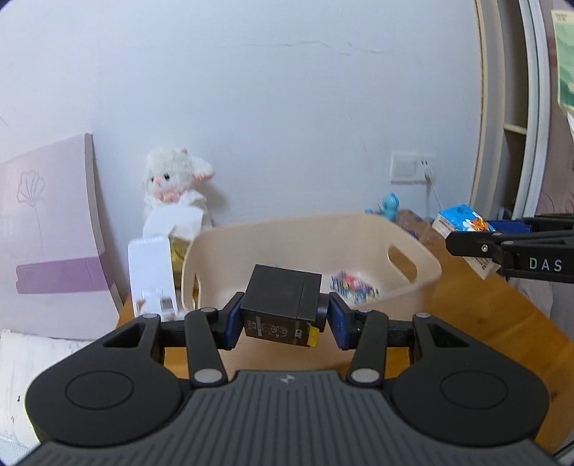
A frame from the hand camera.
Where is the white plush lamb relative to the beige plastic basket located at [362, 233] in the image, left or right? left
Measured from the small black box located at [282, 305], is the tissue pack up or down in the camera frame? up
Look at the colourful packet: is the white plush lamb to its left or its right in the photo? left
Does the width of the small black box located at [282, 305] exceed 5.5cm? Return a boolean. false
